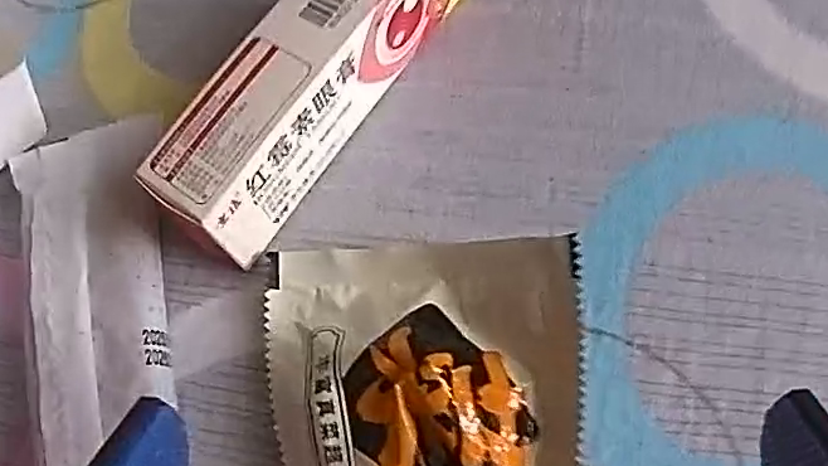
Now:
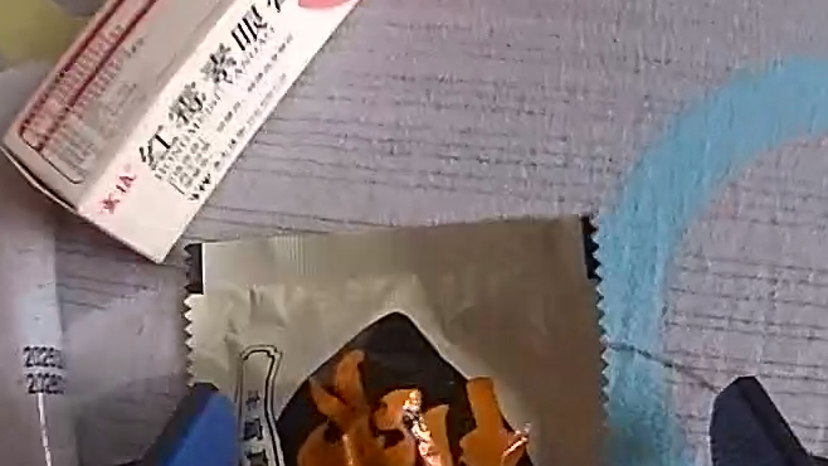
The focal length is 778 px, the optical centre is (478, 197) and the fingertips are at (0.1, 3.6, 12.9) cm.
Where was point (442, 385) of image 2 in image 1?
[466, 352]
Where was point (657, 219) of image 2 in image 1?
[622, 237]
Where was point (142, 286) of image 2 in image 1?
[231, 287]
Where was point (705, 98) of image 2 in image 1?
[659, 148]
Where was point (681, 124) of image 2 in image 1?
[641, 167]
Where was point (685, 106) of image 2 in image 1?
[644, 154]
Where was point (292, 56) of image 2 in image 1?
[351, 116]
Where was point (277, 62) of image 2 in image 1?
[340, 121]
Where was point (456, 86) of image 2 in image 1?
[471, 140]
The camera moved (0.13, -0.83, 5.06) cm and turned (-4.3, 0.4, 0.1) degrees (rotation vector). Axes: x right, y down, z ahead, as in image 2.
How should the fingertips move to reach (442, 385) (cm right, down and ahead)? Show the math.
In image 1: (466, 352)
Lens distortion: small
Without the rotation = (466, 352) rotated by (4.3, -0.4, -0.1) degrees = (461, 292)
Disparity in y = 292 - 385 = -93 px
Pixels from centre = 292 - 197 = 95 px
Depth = (focal length · move down - pixels from centre · move ahead) / disparity = (778 · (-0.83) - 95 · 5.06) / (-93) = (-645.74 - 480.7) / (-93) = -1126.44 / (-93) = 12.1 cm
Right of the camera = (x - centre x) · depth / focal length = (442 - 478) · 12.1 / 778 = -0.6 cm
Down from the camera = (y - centre y) · depth / focal length = (385 - 197) · 12.1 / 778 = 2.9 cm
Offset = (right, down, depth) - fingertips = (-0.6, 2.9, 12.1) - (0.1, 3.6, 12.9) = (-0.7, -0.7, -0.8) cm
If I closed now, would that point be between the fingertips? yes
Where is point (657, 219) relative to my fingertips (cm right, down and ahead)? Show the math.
In image 1: (622, 237)
Lens distortion: small
Without the rotation = (622, 237) rotated by (4.3, -0.4, -0.1) degrees = (616, 178)
Disparity in x = 616 - 657 = -41 px
Pixels from centre = 616 - 478 = 138 px
Depth = (focal length · move right - pixels from centre · move ahead) / disparity = (778 · 0.13 - 138 · 5.06) / (-41) = (101.14 - 698.28) / (-41) = -597.14 / (-41) = 14.6 cm
Right of the camera = (x - centre x) · depth / focal length = (657 - 478) · 14.6 / 778 = 3.4 cm
Down from the camera = (y - centre y) · depth / focal length = (219 - 197) · 14.6 / 778 = 0.4 cm
Offset = (right, down, depth) - fingertips = (3.4, 0.4, 14.6) - (0.1, 3.6, 12.9) = (3.3, -3.2, 1.7) cm
If I closed now, would that point be between the fingertips? no
